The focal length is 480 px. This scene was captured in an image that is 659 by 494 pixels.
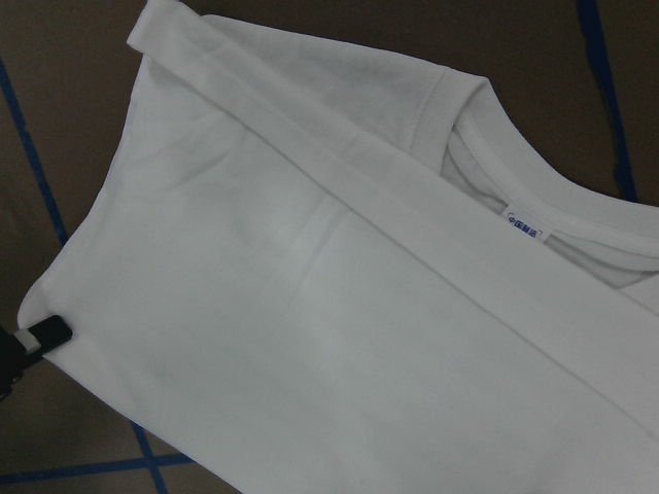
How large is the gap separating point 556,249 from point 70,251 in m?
0.348

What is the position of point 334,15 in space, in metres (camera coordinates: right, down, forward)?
(0.002, -0.138, 0.285)

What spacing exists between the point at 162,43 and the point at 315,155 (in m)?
0.127

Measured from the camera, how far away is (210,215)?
0.332m

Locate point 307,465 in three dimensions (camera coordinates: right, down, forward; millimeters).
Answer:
(-18, 166, 358)

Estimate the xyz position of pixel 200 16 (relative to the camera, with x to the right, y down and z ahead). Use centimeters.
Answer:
(-8.3, -14.6, 30.3)

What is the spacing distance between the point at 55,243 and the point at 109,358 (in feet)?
0.333

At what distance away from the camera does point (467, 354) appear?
309mm

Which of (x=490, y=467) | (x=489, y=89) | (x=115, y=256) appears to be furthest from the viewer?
(x=115, y=256)

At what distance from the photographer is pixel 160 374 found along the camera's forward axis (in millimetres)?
374

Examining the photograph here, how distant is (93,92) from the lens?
0.337m

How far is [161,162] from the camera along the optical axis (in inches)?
13.04

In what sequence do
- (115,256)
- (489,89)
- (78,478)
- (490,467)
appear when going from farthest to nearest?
(78,478) > (115,256) > (490,467) > (489,89)

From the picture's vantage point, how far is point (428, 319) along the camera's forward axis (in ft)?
1.018

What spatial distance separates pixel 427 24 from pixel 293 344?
8.81 inches

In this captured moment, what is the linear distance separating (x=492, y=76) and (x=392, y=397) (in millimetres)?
215

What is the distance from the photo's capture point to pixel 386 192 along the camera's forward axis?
298mm

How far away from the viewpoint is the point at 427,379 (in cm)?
31.9

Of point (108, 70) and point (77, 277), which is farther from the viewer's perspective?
point (77, 277)

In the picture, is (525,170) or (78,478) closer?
(525,170)

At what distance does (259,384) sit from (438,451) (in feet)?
0.441

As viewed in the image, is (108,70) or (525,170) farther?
(108,70)

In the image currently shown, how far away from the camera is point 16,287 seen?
398 millimetres
